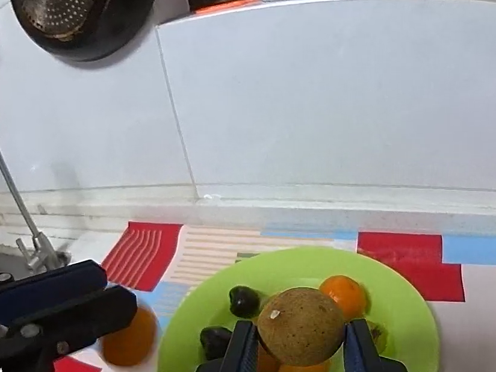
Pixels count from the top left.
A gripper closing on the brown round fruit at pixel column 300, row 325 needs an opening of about 2.5 cm.
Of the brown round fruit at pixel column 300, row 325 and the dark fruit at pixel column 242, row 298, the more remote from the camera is the dark fruit.
